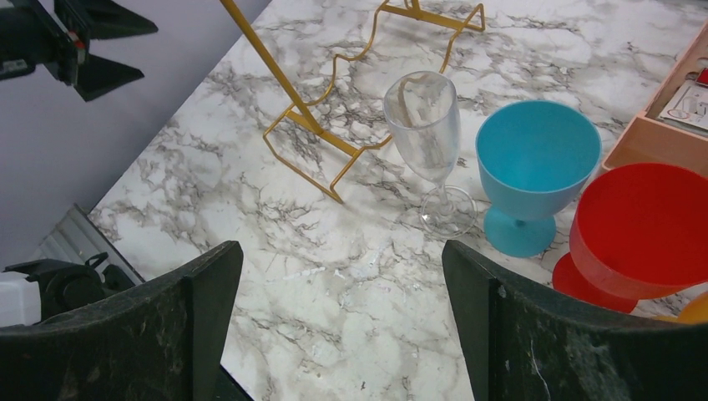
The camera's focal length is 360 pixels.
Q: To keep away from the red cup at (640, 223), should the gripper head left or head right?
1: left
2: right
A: 1
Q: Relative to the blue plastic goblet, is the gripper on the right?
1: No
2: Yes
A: 1
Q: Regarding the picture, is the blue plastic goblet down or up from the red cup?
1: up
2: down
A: 1
